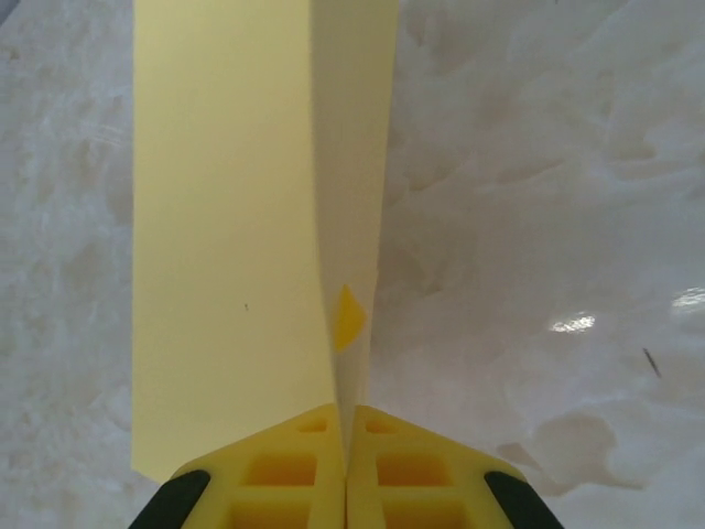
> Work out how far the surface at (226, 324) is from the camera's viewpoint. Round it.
Roughly 0.14 m.
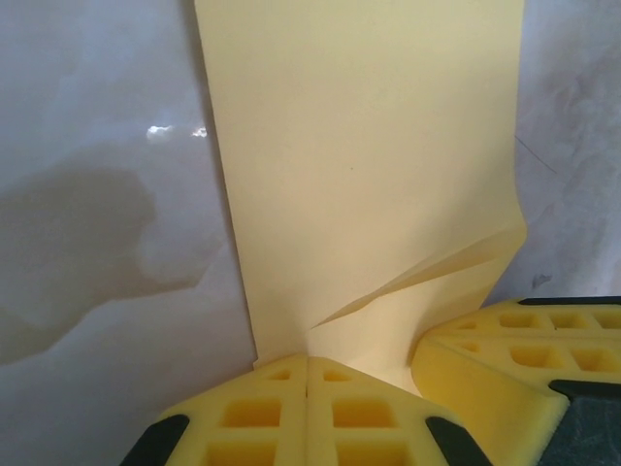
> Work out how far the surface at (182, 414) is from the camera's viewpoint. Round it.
Roughly 0.06 m.
